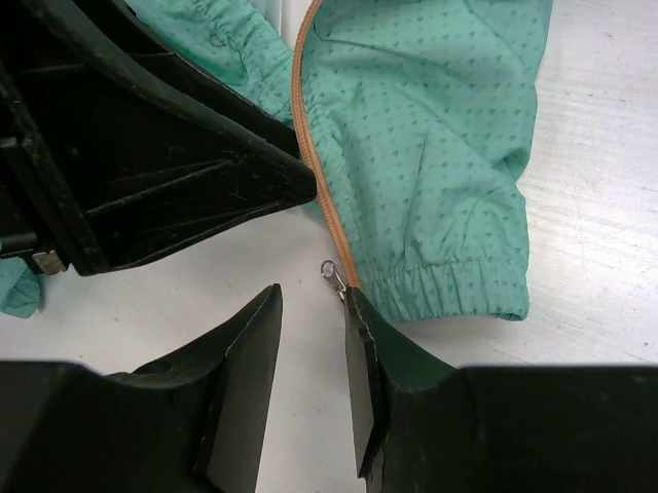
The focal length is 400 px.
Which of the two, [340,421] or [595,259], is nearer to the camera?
[595,259]

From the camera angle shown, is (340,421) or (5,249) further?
(340,421)

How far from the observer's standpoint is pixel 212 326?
0.222m

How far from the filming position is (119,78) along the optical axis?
106 millimetres

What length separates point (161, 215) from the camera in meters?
0.142

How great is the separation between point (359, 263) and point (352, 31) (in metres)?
0.098

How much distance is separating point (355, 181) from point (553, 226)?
3.36 inches

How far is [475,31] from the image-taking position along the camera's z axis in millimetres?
152

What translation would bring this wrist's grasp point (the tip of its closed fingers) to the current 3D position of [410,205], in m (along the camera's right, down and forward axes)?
(0.038, -0.035, 0.010)

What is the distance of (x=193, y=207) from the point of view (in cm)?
14.5

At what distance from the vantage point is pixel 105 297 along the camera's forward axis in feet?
0.819

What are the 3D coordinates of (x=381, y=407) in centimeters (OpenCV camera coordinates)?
(0.8, 2.5, 6.4)

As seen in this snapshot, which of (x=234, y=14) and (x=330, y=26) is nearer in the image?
(x=330, y=26)

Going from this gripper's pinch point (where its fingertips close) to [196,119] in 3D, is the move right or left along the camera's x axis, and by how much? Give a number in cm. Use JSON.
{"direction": "left", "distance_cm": 3.5}

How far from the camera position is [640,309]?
15.5 cm

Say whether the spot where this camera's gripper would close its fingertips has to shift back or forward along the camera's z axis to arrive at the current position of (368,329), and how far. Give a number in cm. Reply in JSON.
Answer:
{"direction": "back", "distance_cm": 4.7}

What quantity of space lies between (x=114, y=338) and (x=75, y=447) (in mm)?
241

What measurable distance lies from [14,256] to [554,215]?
0.644 feet

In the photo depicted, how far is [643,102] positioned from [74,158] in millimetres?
207

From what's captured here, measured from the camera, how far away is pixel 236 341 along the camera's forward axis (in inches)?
3.65

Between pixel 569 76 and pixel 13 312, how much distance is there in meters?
0.330

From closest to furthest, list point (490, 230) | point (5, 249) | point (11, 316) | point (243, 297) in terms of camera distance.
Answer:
point (5, 249), point (490, 230), point (243, 297), point (11, 316)

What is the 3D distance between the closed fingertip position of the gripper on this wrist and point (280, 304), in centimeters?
1.3

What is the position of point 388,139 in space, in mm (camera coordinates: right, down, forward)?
(24, -46, 164)

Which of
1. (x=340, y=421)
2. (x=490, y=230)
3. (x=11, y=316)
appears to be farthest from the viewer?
(x=11, y=316)

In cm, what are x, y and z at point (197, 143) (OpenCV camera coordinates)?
(-4.3, -3.6, 13.0)

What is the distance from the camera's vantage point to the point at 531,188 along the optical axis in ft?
0.561
